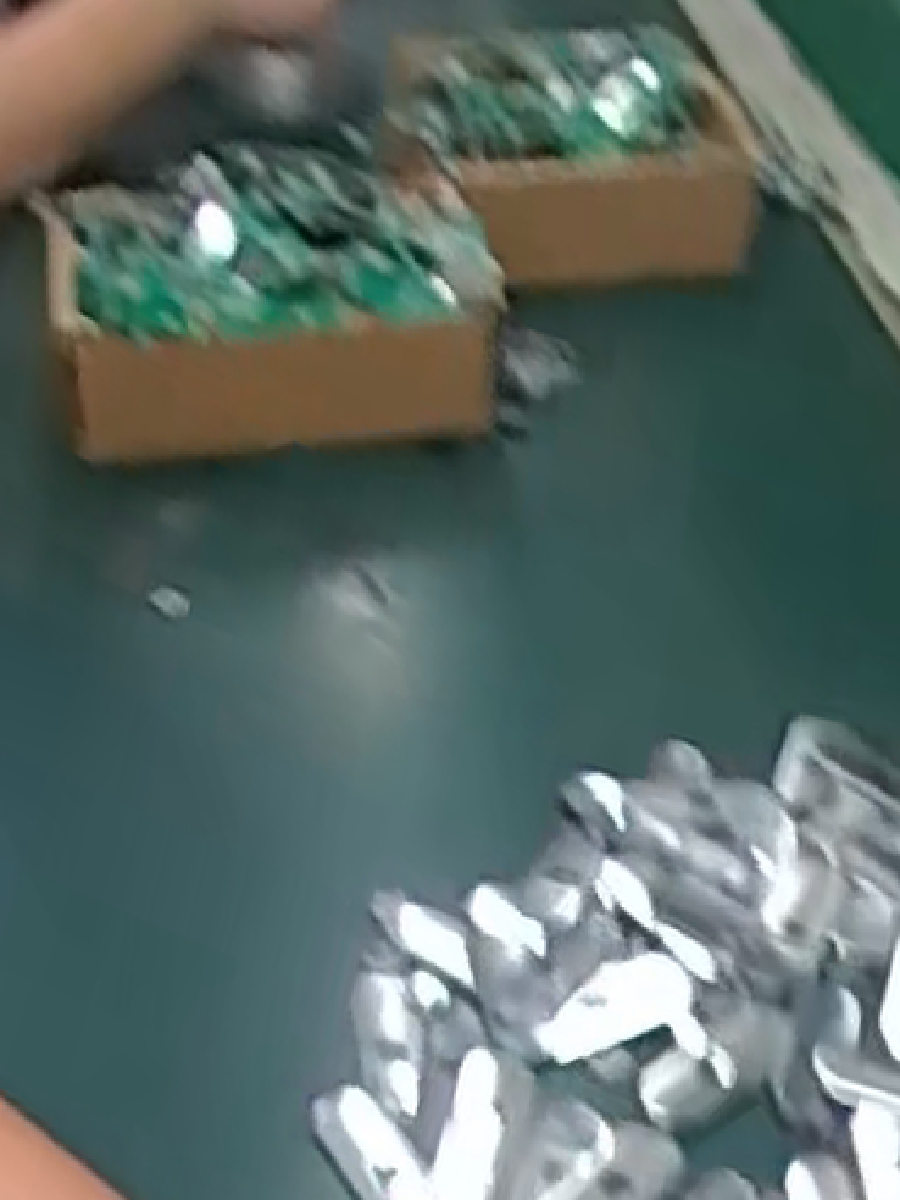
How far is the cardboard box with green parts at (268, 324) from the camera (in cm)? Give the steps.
Opposite edges: (48, 303), (502, 303)
Physical span ≈ 17.9 cm
Span in pixels = 502 − 48 = 454 px
Focal length ≈ 1940 px
Depth = focal length × physical span / span in pixels = 1940 × 17.9 / 454 = 76.5 cm
